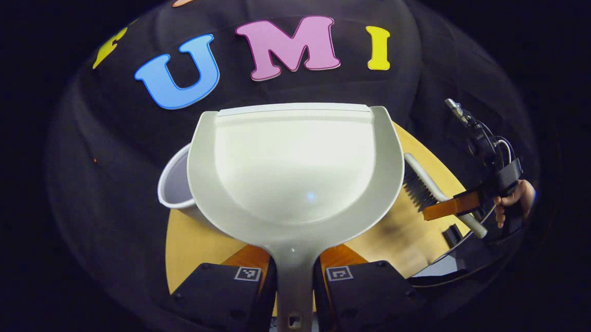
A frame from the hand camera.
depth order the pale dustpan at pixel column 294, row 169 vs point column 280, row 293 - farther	The pale dustpan at pixel column 294, row 169
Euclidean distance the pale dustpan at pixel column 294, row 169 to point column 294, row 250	83 millimetres
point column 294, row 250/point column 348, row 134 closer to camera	Point column 294, row 250
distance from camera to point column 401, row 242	268 millimetres
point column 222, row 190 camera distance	145 millimetres
